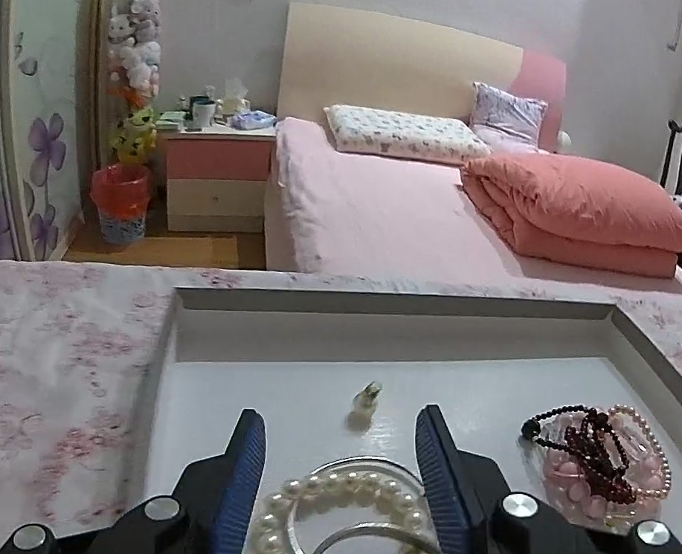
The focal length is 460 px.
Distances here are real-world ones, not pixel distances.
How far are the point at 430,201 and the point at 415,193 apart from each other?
0.061 meters

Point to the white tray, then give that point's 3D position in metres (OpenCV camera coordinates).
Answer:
(669, 379), at (0.232, 0.068, 0.257)

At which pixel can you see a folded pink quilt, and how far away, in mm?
[579,213], 1110 mm

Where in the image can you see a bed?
(387, 209)

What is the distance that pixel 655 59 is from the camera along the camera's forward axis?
216.0 cm

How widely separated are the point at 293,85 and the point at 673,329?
1.898 metres

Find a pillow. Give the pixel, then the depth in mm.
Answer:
(401,132), 1765 mm

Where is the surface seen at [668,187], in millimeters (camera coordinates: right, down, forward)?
(1976, -577, 2223)

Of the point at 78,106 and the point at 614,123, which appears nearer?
the point at 78,106

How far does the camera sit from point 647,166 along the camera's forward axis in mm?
2530

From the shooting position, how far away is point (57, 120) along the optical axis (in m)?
1.465

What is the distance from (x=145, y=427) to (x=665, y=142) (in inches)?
133.16

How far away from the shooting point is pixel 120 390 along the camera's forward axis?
0.221 metres

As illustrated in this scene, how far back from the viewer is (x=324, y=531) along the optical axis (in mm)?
172

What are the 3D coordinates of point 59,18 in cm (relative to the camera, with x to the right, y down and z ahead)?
(-104.4, -98.7, 128.0)

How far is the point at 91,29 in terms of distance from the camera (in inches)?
62.66

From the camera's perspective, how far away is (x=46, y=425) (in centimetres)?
18.9

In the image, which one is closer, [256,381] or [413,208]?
[256,381]

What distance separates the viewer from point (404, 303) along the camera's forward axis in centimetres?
28.5

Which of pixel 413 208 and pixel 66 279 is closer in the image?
pixel 66 279

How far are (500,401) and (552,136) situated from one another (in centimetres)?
238.0

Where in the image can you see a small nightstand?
(217,178)
